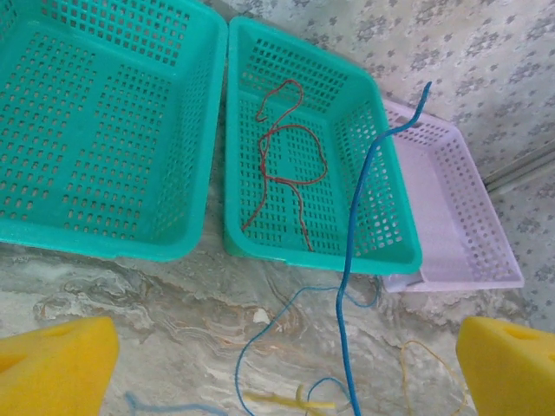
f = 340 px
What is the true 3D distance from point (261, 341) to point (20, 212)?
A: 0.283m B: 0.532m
A
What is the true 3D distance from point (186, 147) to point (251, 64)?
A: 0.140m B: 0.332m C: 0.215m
C
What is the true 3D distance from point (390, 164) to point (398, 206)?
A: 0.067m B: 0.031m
A
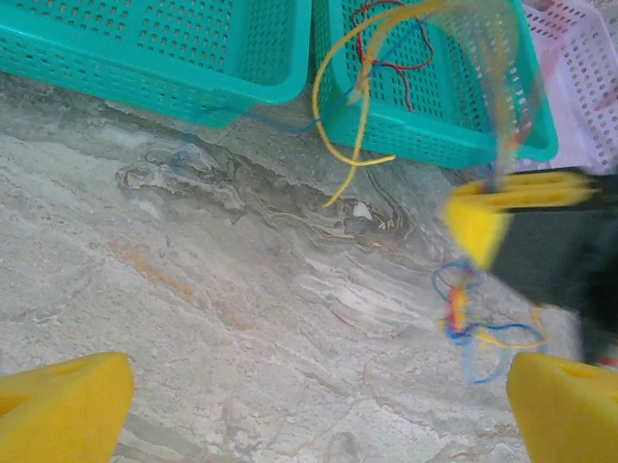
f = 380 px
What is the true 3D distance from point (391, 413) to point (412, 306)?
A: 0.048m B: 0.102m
B
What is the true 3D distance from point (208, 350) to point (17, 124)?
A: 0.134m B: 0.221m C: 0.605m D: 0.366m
B
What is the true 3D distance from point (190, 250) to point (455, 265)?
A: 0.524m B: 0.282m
B
